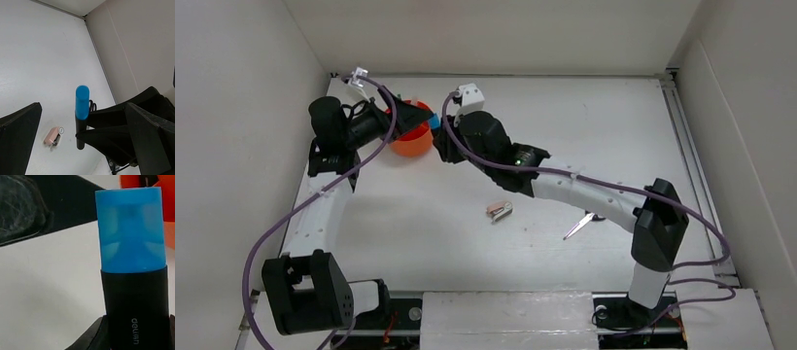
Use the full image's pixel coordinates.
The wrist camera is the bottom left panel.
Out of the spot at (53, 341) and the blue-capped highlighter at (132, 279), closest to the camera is the blue-capped highlighter at (132, 279).
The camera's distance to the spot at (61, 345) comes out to 44.2cm.
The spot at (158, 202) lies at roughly 12.3cm from the camera.
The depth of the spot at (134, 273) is 12.6cm.
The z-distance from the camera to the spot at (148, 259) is 12.5cm.
